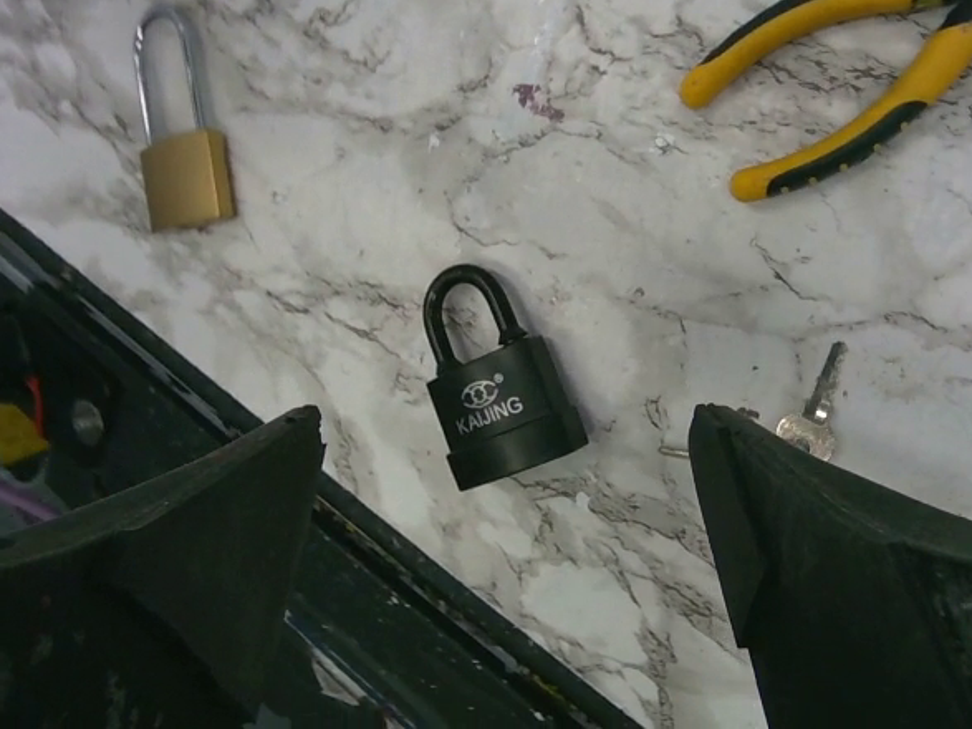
For the shackle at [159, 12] and the key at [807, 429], which is farther from the gripper's fingertips? Return JSON.
Answer: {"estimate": "shackle"}
For a robot that picked up the black padlock, which way would it carry it to reach the key, left or right in the frame? Return JSON.
Answer: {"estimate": "right"}
Which way in the image, up or down, should the robot move the black padlock to put it at the shackle? Return JSON.
Answer: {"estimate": "up"}
